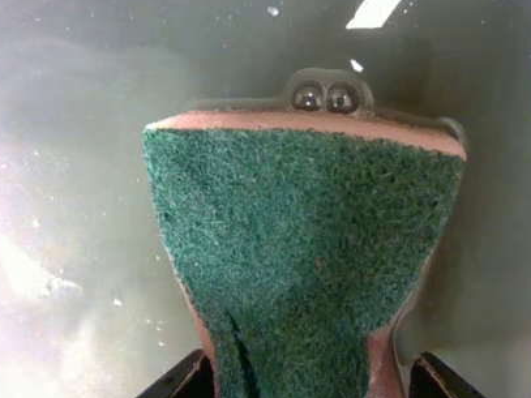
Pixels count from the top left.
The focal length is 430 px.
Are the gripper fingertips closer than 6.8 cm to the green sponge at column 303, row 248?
yes
